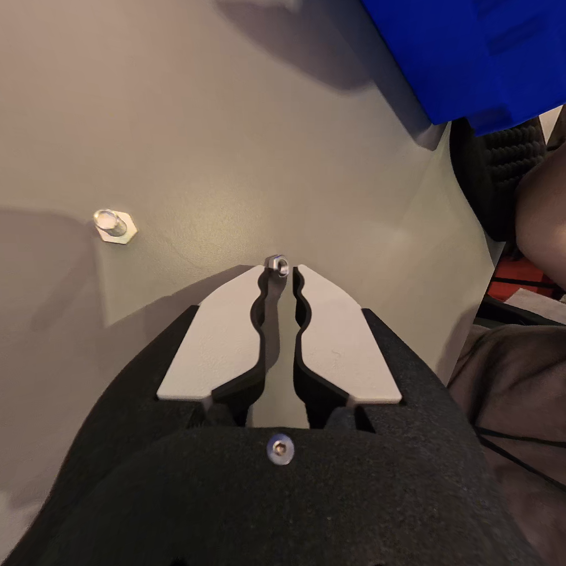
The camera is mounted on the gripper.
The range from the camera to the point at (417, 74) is 17 centimeters.
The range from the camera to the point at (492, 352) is 35 centimeters.
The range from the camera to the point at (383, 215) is 19 centimeters.
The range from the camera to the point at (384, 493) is 4 centimeters.
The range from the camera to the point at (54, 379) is 10 centimeters.
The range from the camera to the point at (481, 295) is 30 centimeters.
